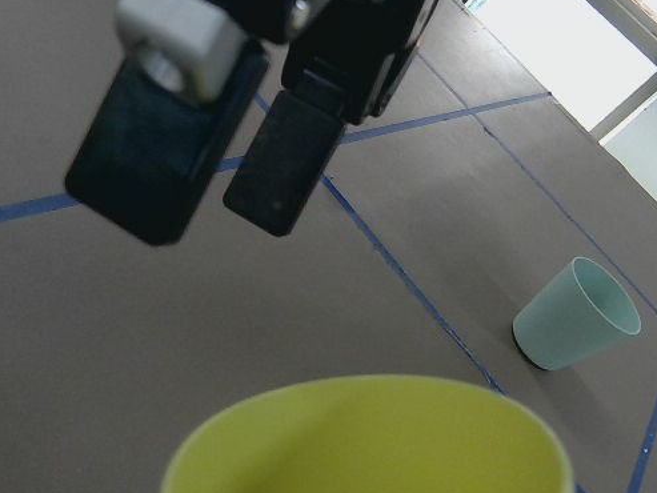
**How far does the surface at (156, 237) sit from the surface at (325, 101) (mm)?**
85 mm

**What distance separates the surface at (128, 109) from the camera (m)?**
0.106 m

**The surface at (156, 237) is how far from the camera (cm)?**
11.1 cm

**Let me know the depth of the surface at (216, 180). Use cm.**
46.5 cm

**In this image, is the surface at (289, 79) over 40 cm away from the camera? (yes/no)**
no

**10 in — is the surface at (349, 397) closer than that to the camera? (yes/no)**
yes

